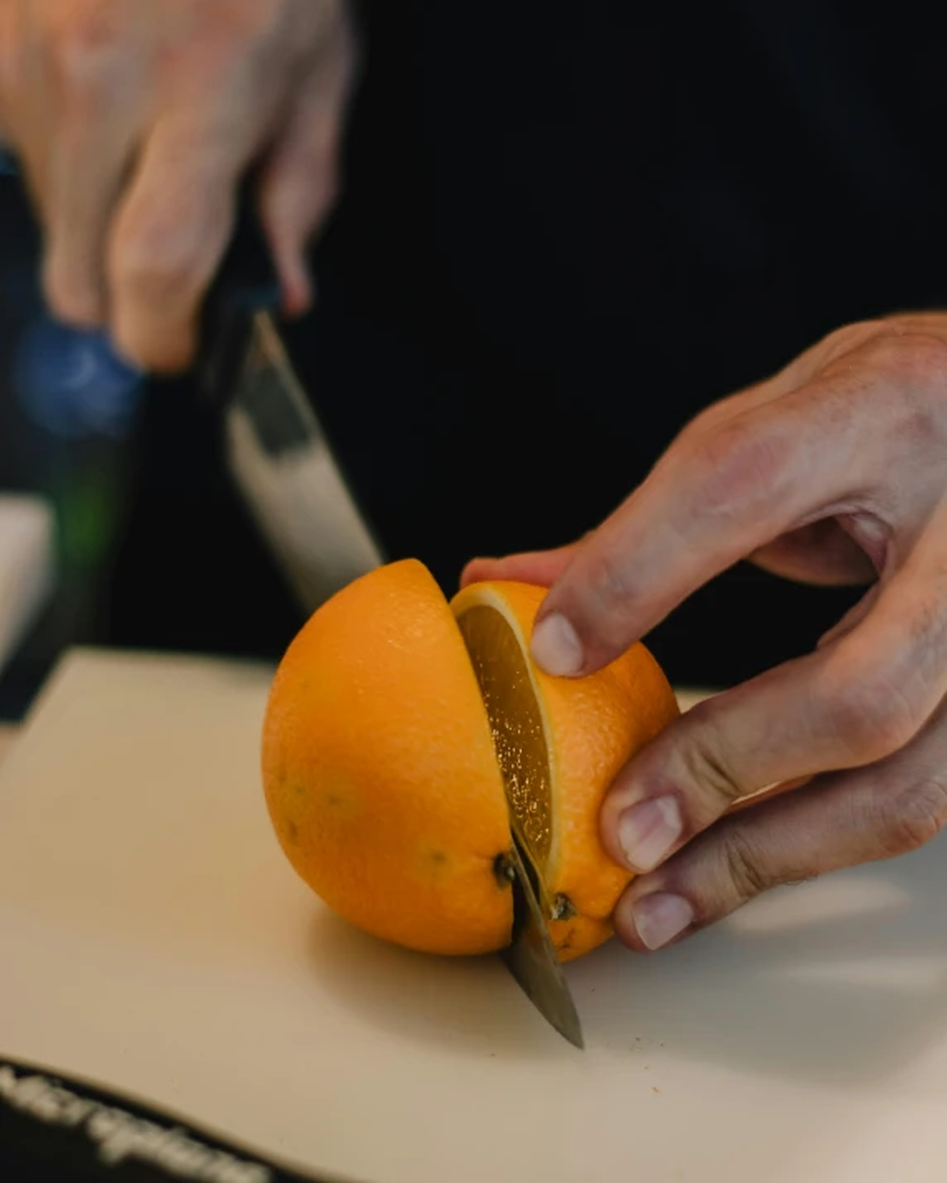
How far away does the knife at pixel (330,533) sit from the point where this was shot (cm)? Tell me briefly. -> The z-distance from the camera to the knife at pixel (330,533) is 42.9 cm.
